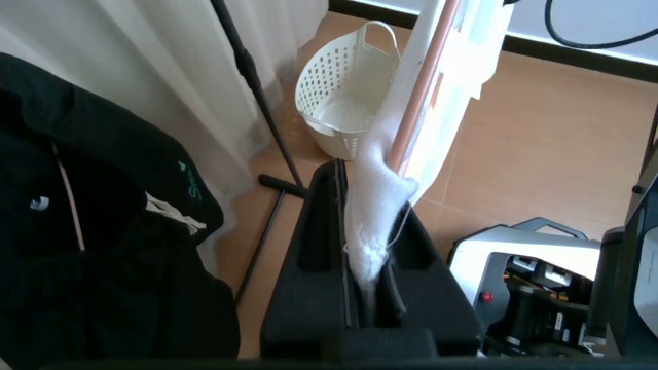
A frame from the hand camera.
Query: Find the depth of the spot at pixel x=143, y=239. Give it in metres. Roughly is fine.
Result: It's about 0.38 metres away.
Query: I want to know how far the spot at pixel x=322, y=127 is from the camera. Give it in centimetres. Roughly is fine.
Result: The depth is 117 centimetres.
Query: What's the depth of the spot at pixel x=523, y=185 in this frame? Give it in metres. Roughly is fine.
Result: Looks like 1.28 metres.
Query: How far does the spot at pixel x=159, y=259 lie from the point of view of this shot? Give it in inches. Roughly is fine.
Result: That's 16 inches.
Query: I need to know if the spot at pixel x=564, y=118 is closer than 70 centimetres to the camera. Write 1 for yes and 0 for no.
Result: 0
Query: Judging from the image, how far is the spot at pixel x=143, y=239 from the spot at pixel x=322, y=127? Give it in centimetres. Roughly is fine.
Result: Estimated: 85 centimetres.
